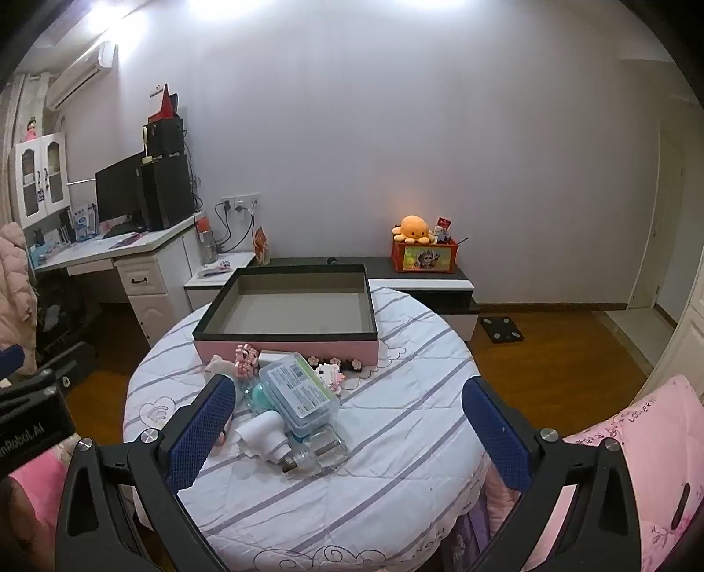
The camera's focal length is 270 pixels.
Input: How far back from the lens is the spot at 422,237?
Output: 1293 millimetres.
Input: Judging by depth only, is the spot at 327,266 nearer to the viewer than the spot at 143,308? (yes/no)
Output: Yes.
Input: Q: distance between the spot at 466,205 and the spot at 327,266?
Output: 1216 millimetres.
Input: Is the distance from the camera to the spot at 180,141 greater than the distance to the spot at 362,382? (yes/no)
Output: Yes.
